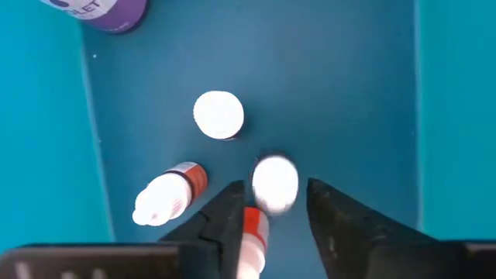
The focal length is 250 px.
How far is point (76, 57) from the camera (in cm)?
12.8
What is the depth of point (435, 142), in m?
0.120
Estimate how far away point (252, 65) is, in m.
0.128
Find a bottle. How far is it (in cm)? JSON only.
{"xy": [173, 190], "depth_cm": 9.7}
